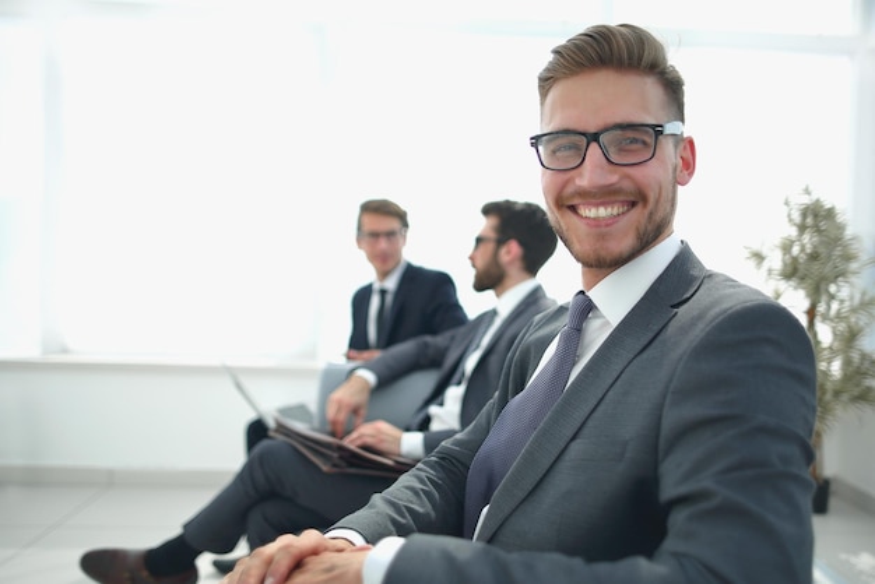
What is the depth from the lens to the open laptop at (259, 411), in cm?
336.3
